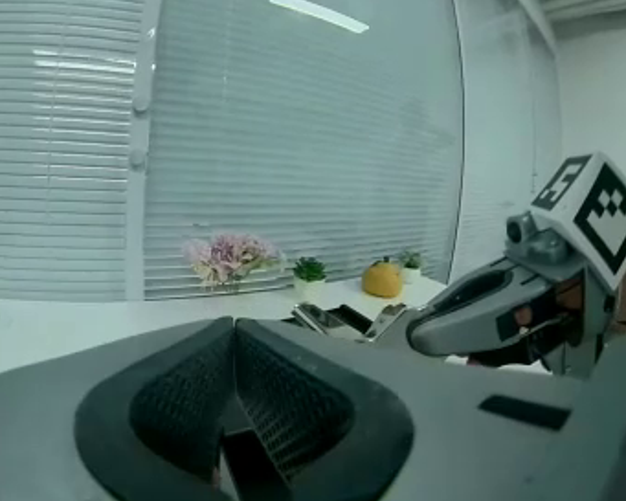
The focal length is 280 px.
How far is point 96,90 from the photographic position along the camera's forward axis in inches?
12.74

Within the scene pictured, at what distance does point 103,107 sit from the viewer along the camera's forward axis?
0.34 metres

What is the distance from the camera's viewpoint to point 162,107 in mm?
405

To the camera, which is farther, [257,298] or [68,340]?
[257,298]

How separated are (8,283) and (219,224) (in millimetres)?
441

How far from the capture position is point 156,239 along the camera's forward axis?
0.47 m

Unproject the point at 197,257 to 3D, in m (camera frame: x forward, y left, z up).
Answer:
(0.472, 0.204, -0.019)

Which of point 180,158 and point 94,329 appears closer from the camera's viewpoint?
point 94,329

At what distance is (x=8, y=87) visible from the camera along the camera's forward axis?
0.742 ft

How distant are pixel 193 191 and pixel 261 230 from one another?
0.17 m

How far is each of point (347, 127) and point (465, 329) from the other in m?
0.59

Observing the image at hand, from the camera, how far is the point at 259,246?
550 mm

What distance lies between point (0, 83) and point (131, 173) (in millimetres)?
307

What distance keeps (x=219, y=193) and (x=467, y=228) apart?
104.1cm

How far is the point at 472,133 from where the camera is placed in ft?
3.47

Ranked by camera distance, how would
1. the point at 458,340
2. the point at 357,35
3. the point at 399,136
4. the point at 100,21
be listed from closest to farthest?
the point at 458,340 < the point at 100,21 < the point at 357,35 < the point at 399,136

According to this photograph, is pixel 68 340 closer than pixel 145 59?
Yes

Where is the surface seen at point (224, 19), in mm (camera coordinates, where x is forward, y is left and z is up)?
(419, 152, 469)

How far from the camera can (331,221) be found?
0.71m

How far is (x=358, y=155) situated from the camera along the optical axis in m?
0.71

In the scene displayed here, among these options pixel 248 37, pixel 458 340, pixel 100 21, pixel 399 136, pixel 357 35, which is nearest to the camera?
pixel 458 340

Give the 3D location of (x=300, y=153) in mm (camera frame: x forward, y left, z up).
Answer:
(604, 22, 217)

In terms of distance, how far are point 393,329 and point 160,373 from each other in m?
0.20
